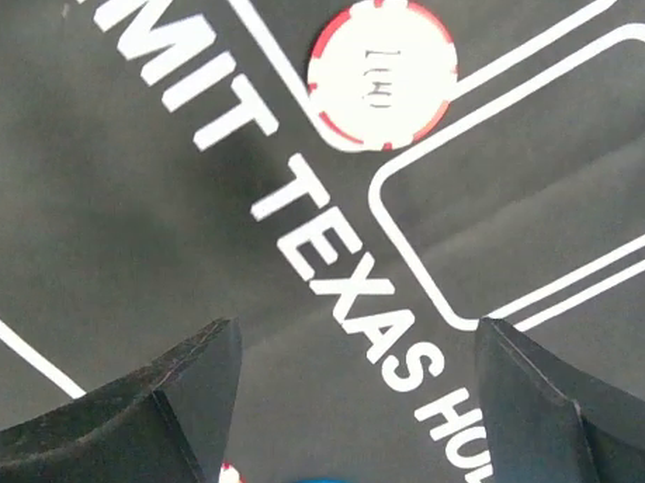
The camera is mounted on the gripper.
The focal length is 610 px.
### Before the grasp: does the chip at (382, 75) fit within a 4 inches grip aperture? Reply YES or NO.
YES.

